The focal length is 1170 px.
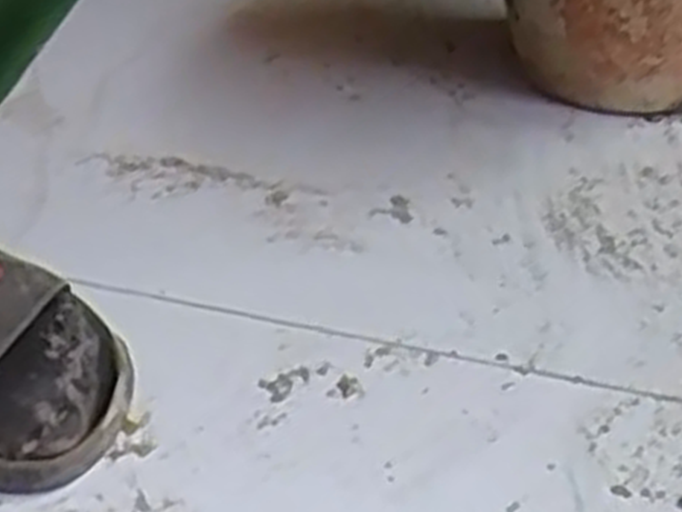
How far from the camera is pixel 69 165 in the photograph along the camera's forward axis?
696 mm

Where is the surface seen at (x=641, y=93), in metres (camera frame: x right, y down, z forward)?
(0.180, -0.097, 0.693)

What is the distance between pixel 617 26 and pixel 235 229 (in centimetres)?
24.6

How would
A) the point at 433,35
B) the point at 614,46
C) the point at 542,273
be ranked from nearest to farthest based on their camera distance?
the point at 542,273 < the point at 614,46 < the point at 433,35

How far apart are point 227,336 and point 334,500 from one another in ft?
0.390

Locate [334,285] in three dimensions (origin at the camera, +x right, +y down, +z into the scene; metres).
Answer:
(-0.003, 0.015, 0.591)

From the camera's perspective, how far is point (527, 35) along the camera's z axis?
0.718m

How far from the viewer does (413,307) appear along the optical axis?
574 mm

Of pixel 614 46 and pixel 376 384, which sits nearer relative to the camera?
pixel 376 384

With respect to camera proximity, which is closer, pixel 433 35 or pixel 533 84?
pixel 533 84

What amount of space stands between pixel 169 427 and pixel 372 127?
0.266 metres

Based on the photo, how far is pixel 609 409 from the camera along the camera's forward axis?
0.508 m

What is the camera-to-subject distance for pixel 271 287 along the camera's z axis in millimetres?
594

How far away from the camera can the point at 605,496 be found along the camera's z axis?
47.1 cm

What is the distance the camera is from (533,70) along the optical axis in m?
0.738

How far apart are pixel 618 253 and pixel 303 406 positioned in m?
0.191

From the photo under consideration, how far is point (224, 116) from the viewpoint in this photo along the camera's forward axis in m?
0.730

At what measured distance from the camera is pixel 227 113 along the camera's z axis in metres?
0.736

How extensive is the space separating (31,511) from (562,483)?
0.215 meters

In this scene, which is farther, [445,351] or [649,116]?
[649,116]

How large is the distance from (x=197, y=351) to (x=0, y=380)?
0.100 meters

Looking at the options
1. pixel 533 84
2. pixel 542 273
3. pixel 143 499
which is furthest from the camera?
pixel 533 84

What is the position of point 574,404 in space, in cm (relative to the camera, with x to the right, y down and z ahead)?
(10.3, 6.5, 51.2)
